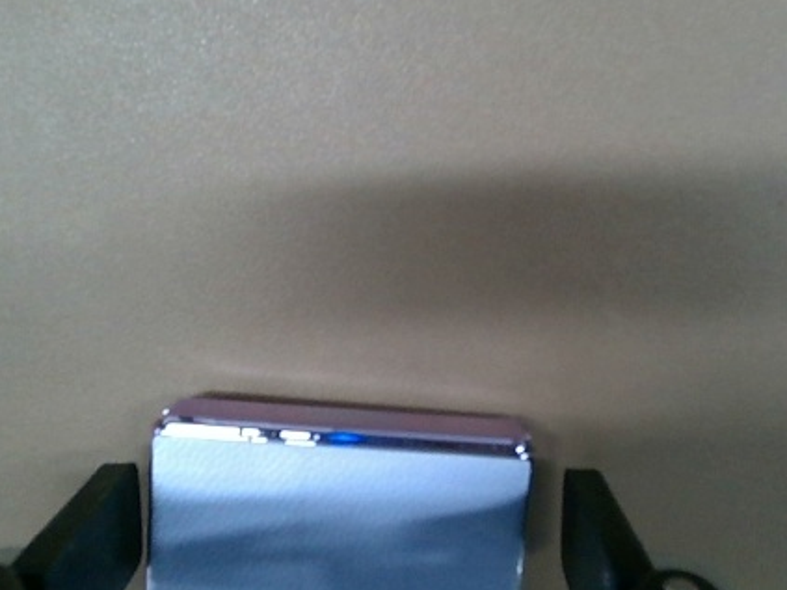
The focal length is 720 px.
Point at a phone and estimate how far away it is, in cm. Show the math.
Position in the image: (330, 536)
Edge pixels: (149, 532), (521, 532)
Size in the image = 521 − 149 = 372 px
Actual size ≈ 7.2 cm
Depth = focal length × actual size / size in the image = 720 × 7.2 / 372 = 13.9 cm
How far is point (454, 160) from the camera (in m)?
0.14
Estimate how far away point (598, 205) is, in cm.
14.4
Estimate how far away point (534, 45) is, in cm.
14.1
